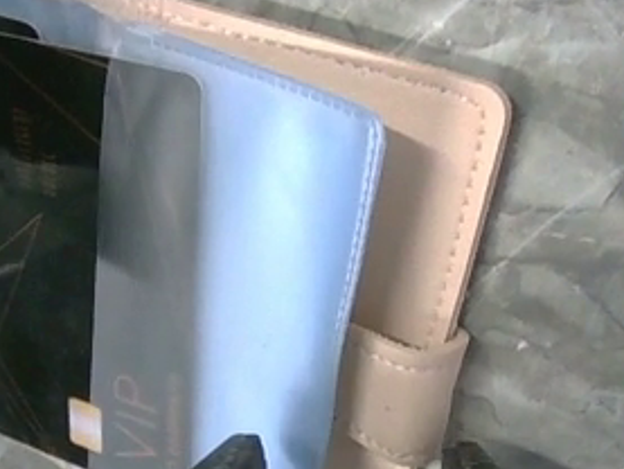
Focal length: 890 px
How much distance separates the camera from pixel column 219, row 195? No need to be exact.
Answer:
Maybe 149 millimeters.
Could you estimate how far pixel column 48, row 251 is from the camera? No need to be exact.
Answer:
Around 172 millimeters.
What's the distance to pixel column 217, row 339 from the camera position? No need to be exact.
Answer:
I'd estimate 158 millimeters.
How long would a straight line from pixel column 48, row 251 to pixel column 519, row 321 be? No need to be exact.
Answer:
My estimate is 89 millimeters.
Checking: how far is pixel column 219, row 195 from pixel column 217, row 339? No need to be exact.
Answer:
Roughly 26 millimeters in a straight line.
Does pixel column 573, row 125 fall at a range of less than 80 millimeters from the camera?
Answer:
no
